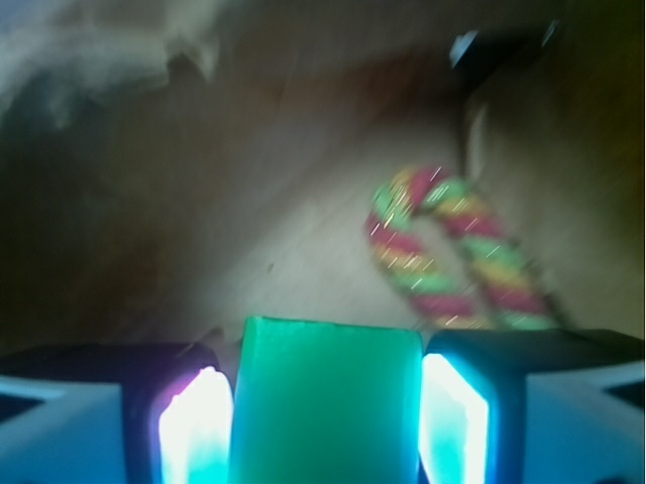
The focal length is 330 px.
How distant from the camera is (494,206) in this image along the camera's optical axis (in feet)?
0.44

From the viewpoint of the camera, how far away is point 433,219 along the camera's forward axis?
0.15 metres

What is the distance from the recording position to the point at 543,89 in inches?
5.24

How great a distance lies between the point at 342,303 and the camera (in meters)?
0.14

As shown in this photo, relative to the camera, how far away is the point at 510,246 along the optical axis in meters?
0.13

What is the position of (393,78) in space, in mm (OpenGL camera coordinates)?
(37, 73, -142)

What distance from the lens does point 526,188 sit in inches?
5.55

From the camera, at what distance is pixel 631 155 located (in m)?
0.13

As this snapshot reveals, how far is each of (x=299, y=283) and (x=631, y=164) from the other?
15.4 cm

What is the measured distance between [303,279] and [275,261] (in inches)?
0.58

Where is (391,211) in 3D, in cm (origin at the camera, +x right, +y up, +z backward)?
(3.5, 1.4, -13.7)

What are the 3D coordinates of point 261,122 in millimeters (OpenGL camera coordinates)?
(-18, 50, -134)

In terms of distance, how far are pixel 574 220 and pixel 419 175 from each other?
0.07m

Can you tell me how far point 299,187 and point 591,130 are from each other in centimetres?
13.0

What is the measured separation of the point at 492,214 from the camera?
133 mm

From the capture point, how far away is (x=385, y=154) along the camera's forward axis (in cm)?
15.2

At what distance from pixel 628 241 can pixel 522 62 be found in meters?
0.09

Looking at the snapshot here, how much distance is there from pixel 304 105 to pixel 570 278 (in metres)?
0.13
